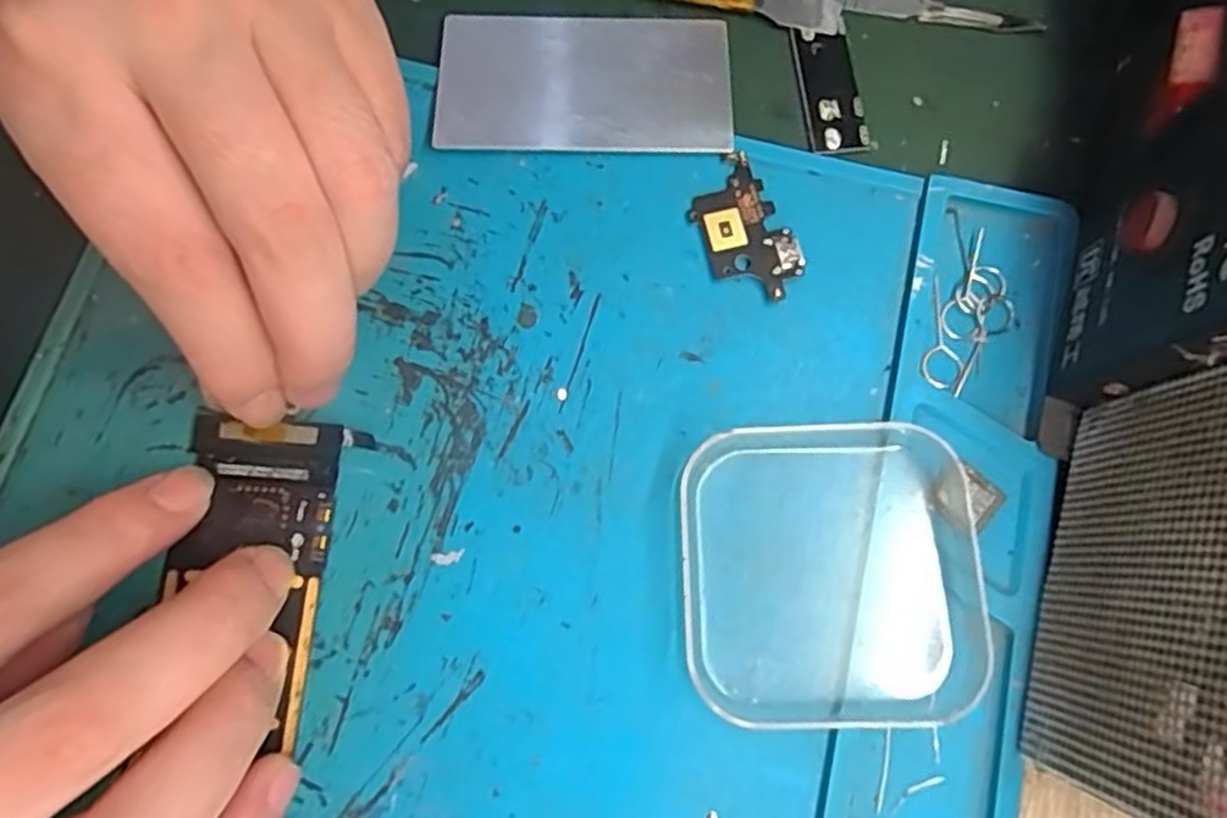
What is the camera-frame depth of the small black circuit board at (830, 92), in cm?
21.8
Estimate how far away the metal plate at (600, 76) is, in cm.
21.8
